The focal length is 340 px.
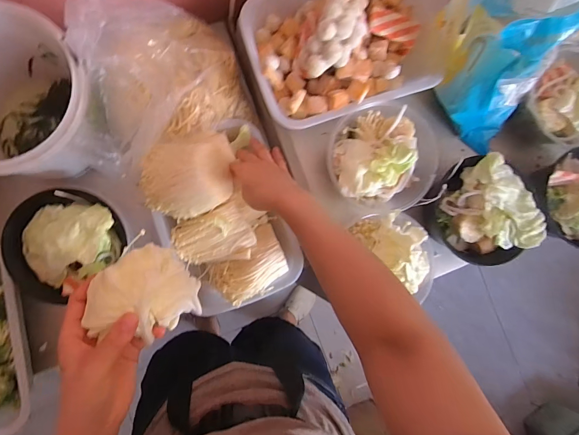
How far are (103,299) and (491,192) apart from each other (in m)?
0.532

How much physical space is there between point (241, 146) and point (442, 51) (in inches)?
13.46

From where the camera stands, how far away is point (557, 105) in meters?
0.604

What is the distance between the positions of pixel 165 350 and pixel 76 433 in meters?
0.461

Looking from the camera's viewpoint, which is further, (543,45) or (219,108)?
(219,108)

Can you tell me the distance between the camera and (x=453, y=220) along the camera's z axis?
559mm

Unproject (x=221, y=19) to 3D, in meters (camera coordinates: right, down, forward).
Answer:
(-0.129, -0.370, 0.631)

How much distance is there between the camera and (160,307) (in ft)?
1.078

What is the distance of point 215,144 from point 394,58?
342 mm

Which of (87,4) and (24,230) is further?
(24,230)

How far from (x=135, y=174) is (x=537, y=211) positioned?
24.24 inches

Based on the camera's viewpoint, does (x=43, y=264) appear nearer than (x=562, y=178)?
Yes

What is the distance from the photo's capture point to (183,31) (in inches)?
21.58

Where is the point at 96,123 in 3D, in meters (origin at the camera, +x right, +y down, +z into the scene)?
(-0.267, -0.129, 0.449)

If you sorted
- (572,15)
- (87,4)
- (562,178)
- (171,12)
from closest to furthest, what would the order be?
(87,4)
(572,15)
(171,12)
(562,178)

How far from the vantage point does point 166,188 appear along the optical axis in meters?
0.484

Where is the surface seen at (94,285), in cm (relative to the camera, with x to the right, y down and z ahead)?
(-18.6, 6.5, 31.1)

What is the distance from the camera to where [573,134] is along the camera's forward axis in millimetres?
621

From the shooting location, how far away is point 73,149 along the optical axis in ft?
1.489

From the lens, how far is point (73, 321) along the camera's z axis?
31.4 cm

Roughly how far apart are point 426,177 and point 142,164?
0.434 meters

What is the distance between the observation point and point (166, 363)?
0.722 meters

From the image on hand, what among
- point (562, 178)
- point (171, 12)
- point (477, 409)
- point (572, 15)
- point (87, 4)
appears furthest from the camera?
point (562, 178)
